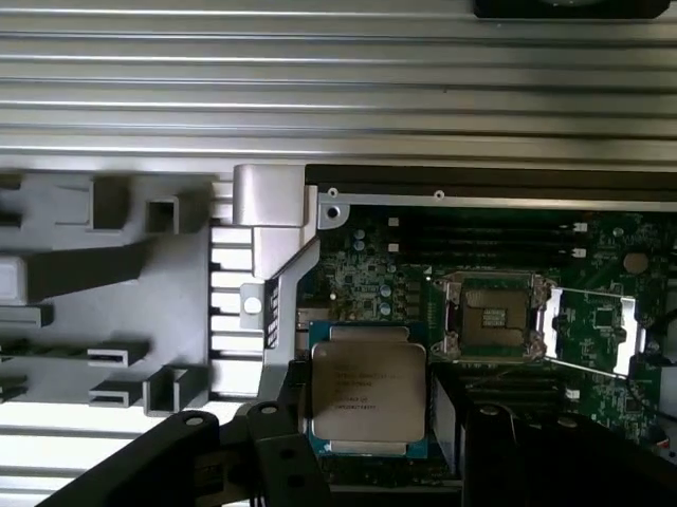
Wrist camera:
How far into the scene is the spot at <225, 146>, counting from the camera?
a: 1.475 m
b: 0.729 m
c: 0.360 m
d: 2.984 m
c
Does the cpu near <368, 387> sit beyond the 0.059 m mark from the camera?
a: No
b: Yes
b
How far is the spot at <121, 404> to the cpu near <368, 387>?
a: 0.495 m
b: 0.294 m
b
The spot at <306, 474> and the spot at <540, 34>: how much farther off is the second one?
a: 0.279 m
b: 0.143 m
a
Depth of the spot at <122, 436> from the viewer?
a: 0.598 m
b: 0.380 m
b
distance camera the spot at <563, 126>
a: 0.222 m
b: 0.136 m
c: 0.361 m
c
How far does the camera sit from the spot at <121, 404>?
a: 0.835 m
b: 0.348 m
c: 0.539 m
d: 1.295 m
b
